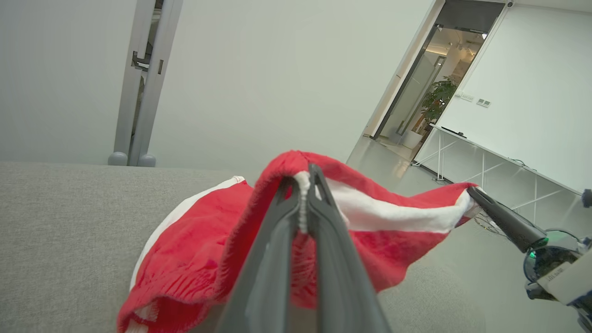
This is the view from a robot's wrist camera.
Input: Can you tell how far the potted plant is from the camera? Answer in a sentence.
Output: The potted plant lies at roughly 377.6 cm from the camera.
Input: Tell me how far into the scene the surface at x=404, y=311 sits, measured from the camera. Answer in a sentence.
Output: The picture puts the surface at x=404, y=311 at a depth of 32.1 cm.
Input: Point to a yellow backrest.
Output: No yellow backrest in view, so I can't say.
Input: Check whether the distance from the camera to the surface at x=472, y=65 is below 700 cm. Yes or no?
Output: yes
